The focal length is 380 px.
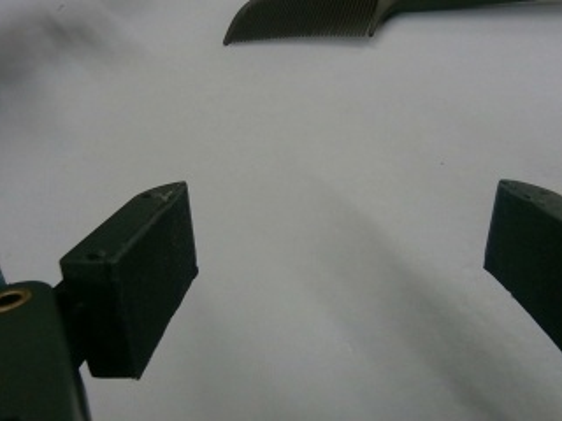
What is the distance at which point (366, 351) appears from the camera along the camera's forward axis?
5.14 inches

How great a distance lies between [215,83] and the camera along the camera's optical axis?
0.24 m

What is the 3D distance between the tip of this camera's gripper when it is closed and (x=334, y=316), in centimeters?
4.3

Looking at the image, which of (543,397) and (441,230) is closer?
(543,397)

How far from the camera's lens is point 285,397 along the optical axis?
13.2cm

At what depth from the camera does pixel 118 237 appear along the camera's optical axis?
0.254 feet

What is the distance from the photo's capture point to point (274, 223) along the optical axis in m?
0.17

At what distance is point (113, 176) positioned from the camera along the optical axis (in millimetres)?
227

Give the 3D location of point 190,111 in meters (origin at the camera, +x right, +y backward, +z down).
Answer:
(-0.054, -0.235, -0.060)

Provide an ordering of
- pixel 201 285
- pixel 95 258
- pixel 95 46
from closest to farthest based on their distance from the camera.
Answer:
pixel 95 258 < pixel 201 285 < pixel 95 46

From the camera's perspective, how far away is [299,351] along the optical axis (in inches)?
5.46

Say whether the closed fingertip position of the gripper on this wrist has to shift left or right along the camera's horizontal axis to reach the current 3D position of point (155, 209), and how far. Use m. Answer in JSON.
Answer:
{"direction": "left", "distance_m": 0.047}

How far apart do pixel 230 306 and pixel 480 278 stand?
0.316ft

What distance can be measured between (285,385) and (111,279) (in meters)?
0.09

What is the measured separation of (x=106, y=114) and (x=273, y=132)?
0.13 metres

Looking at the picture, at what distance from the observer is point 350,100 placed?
0.20 m

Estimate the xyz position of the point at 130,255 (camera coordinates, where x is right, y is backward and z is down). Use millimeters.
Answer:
(-28, -74, 8)

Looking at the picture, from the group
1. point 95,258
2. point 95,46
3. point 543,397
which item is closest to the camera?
point 95,258

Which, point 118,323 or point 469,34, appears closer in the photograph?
point 118,323

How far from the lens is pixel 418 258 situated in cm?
14.1

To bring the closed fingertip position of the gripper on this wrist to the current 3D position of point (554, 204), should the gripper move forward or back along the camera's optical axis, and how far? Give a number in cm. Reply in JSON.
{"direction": "back", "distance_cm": 3.1}

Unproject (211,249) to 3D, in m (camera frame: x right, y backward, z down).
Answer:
(-0.031, -0.176, 0.018)

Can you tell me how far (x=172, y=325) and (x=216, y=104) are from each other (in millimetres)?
130

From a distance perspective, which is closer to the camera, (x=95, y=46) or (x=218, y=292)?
(x=218, y=292)

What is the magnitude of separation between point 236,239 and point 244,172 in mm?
38

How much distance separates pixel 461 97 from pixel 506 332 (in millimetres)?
110

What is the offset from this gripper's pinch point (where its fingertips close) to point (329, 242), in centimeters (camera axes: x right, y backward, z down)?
(0.2, -4.7, 0.5)
